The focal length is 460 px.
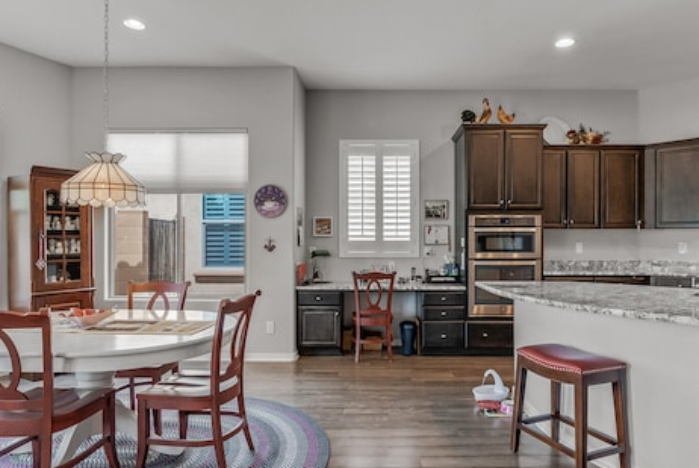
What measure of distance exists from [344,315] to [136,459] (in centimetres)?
316

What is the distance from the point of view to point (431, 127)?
573 cm

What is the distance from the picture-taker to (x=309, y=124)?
5.80 m

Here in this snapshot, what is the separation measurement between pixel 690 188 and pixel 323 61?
167 inches

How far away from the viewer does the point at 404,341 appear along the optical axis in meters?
5.15

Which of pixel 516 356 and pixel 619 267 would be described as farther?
pixel 619 267

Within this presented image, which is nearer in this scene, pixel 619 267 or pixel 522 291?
pixel 522 291

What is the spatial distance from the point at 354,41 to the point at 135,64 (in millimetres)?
2388

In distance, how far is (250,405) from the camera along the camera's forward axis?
3.60 metres

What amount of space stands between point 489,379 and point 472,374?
0.52 feet

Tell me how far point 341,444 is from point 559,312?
1609 millimetres

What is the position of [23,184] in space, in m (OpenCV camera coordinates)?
(-2.96, -0.45, 4.42)

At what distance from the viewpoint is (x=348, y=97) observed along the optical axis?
578cm

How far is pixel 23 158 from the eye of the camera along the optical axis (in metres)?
4.77

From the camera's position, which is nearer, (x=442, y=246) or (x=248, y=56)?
(x=248, y=56)

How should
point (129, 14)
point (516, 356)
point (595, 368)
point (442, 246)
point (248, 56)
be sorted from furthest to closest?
1. point (442, 246)
2. point (248, 56)
3. point (129, 14)
4. point (516, 356)
5. point (595, 368)

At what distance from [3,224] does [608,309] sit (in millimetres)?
5119

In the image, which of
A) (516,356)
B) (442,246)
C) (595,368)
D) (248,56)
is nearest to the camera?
(595,368)

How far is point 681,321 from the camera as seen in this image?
6.28 feet

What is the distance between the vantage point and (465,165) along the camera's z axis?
16.8 feet

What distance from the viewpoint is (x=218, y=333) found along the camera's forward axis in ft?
7.86

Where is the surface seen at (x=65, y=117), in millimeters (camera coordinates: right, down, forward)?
(-3003, -1236, 5152)

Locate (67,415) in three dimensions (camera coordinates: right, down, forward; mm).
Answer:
(-1298, 843, 2206)
